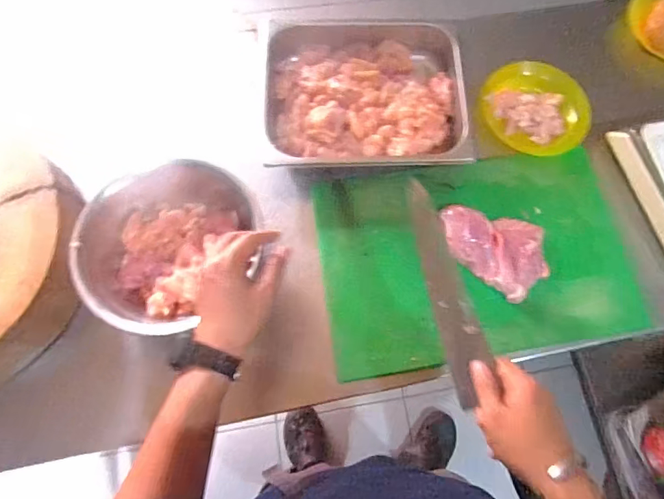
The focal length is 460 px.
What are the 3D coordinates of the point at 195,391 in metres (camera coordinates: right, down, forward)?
(-0.127, 0.132, 0.444)

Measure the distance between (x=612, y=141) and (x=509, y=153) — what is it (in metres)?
0.173

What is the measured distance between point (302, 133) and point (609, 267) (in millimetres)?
510

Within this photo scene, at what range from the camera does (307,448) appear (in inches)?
53.65

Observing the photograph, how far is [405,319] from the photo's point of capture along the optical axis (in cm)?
64.5

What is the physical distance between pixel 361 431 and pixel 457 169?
97.9cm

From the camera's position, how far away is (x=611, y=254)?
2.189 ft

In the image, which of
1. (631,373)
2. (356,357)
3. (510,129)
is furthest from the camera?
(631,373)

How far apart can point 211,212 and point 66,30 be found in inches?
52.02

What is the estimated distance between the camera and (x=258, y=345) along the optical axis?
69.6 cm

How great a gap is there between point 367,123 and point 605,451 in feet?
3.961

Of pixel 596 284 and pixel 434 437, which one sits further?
pixel 434 437

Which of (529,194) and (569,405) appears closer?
(529,194)

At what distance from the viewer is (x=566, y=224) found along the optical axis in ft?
2.194

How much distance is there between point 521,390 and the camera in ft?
1.468

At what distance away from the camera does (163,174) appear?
70.2cm

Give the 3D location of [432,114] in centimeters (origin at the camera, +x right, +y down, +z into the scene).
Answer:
(15.8, -21.2, 70.5)

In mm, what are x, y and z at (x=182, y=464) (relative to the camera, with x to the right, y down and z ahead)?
(-132, 190, 426)

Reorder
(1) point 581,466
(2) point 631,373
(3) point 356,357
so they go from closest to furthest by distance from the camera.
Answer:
(1) point 581,466 < (3) point 356,357 < (2) point 631,373

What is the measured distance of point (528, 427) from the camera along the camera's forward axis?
42.5cm

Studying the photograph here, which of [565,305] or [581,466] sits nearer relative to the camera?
[581,466]

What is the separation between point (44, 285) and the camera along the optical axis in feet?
1.998

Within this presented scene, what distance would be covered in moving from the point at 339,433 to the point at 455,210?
3.140ft
